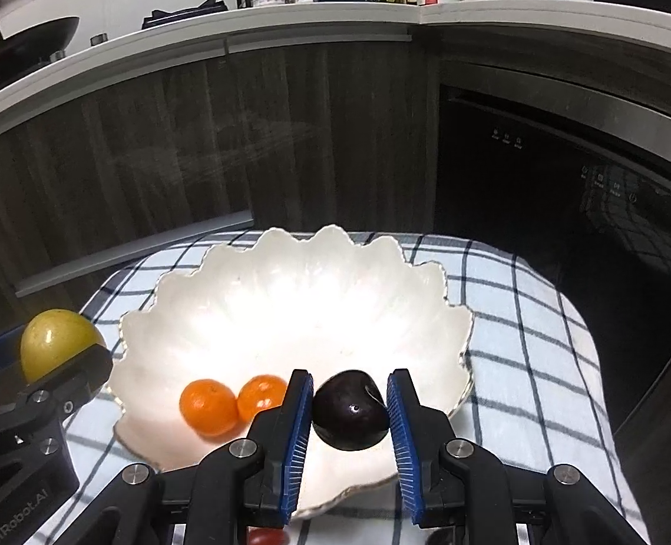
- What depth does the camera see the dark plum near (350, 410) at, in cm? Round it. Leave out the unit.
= 11
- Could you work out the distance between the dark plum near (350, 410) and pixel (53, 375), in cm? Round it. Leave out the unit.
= 11
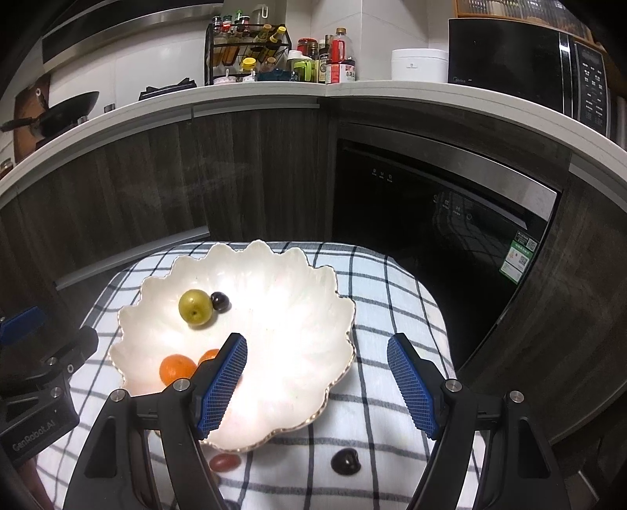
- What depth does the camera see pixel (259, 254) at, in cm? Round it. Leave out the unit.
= 35
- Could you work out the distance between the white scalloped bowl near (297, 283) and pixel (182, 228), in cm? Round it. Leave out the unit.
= 47
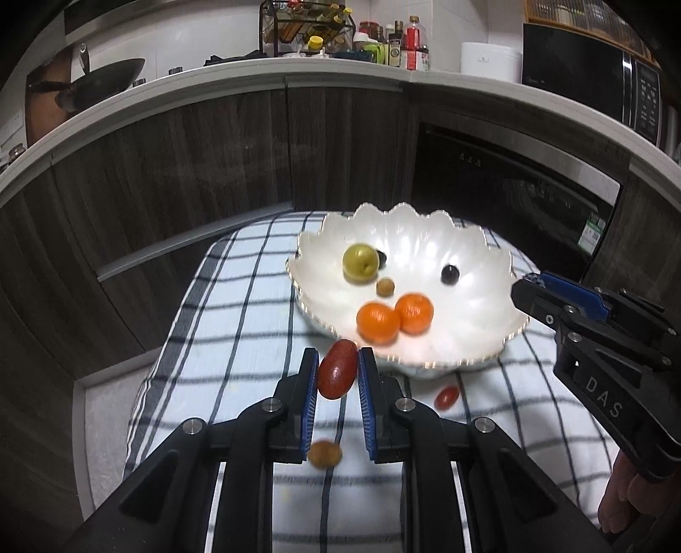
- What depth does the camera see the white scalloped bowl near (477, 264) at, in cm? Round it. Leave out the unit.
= 34
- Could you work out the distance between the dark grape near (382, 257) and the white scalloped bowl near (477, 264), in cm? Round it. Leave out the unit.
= 14
